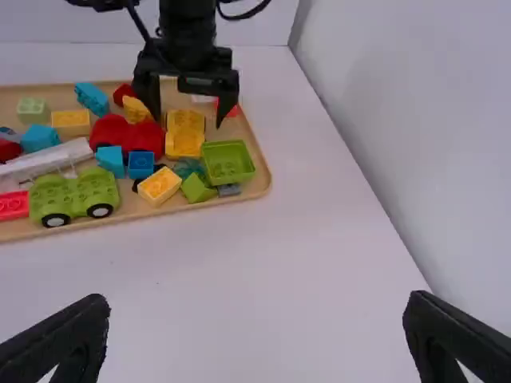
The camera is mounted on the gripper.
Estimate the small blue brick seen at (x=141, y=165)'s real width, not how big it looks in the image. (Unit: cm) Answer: That'd be about 3.6 centimetres.
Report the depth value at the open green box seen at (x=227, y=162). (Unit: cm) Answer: About 44.3 centimetres from the camera.
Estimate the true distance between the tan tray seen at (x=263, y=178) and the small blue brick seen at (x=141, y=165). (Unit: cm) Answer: It comes to 17.4 centimetres.
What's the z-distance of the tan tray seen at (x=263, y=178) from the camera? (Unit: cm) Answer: It's about 47.5 centimetres away.
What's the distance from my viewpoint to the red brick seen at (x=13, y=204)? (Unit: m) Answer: The red brick seen at (x=13, y=204) sits about 0.363 metres away.
